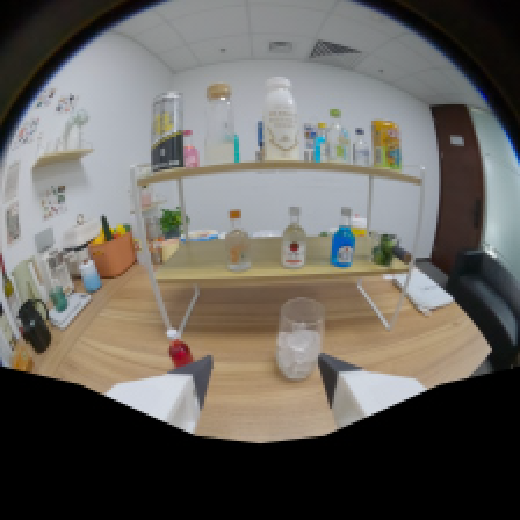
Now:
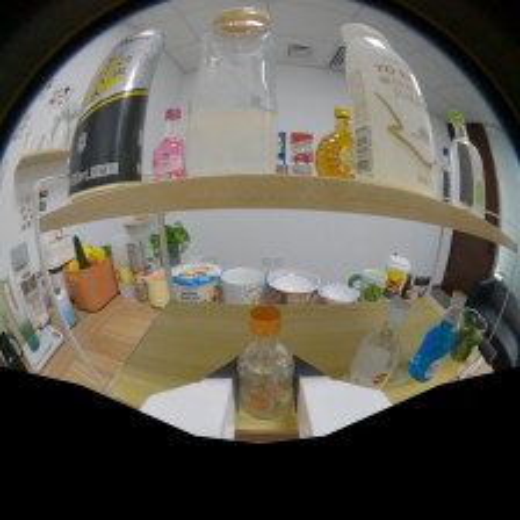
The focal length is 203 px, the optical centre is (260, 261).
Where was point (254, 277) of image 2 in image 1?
hidden
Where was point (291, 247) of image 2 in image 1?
[281, 224]
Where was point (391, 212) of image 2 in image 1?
[262, 167]
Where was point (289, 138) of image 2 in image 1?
hidden
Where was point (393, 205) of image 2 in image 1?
[263, 165]
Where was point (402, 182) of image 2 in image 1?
[274, 158]
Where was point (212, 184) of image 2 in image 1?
[214, 166]
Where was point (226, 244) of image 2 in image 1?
[221, 225]
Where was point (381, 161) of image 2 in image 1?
[267, 152]
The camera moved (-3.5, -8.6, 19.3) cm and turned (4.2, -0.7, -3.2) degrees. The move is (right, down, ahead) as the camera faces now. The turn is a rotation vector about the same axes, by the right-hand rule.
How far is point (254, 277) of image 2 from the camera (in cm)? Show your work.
Same point in image 1: hidden, so can't triangulate
Depth by eye ≈ 56.5 cm
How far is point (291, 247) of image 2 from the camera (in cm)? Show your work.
Same point in image 1: (281, 224)
Lens distortion: small
With the camera's turn undone = (281, 224) rotated by (-4.2, 0.7, 3.2) degrees = (285, 240)
Disparity in y = 240 - 247 = -7 px, too small to triangulate
Depth by eye ≈ 194.4 cm
